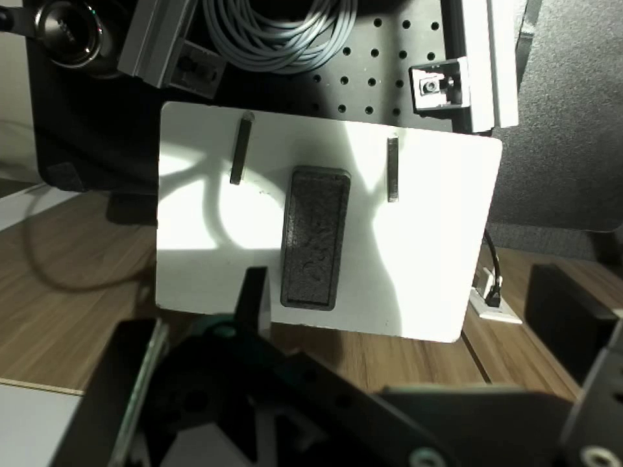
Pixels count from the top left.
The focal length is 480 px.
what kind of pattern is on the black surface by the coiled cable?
it has rows of small round holes in it.
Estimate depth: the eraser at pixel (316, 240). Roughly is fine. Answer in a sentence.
The eraser at pixel (316, 240) sits 430 mm from the camera.
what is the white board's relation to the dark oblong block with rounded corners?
the white board is underneath the block, which is lying on it.
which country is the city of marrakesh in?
morocco
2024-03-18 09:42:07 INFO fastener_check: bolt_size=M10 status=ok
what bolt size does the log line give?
M10
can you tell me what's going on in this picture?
it's a view past some dark gripper parts of a white board with a dark oblong block on it, with a coil of grey cable, metal rails and a wood-look surface around it.
